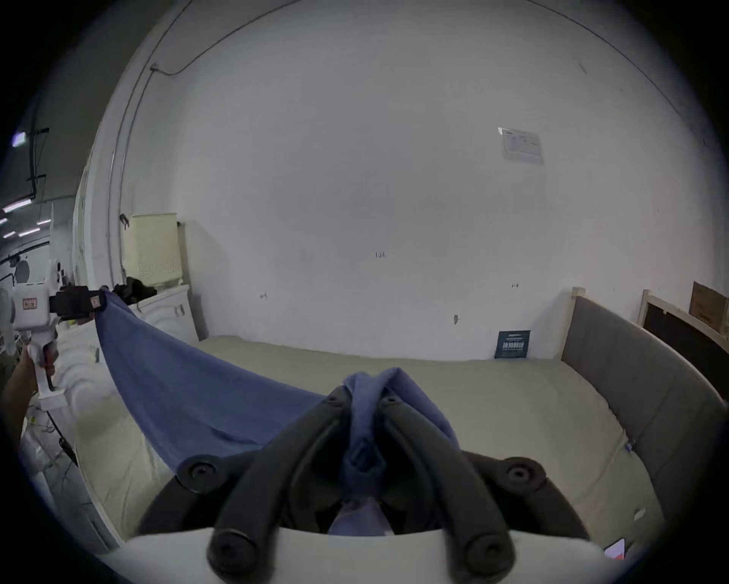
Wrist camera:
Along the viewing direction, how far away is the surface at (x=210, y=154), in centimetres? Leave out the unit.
96.3
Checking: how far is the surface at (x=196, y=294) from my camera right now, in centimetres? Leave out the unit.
125.6
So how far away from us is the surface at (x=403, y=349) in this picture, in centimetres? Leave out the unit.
99.9
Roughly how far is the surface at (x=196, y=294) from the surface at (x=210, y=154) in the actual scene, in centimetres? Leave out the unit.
97.6
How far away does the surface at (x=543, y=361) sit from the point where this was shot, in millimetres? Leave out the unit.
768
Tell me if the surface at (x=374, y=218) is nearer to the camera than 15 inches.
No.
